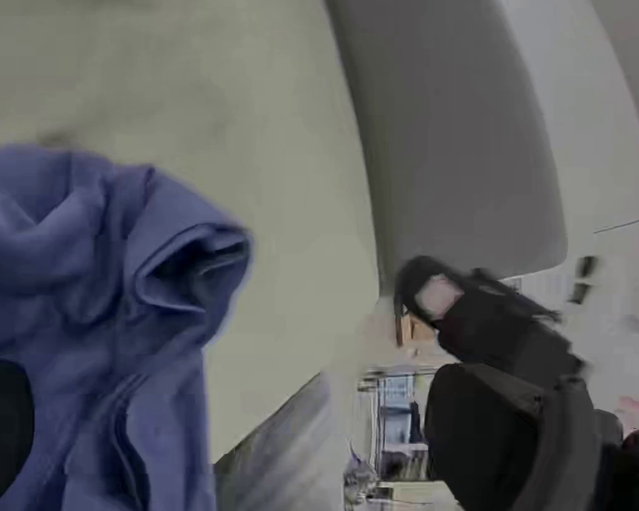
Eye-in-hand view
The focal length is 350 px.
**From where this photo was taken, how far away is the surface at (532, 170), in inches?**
Close to 29.5 in.

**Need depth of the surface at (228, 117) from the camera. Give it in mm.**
Approximately 281 mm.

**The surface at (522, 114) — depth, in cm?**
73.9 cm, roughly.

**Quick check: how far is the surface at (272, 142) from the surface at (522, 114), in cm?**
Somewhere around 69.6 cm.

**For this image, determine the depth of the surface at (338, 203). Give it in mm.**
Its depth is about 612 mm.

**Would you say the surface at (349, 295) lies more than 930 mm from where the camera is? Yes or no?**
no

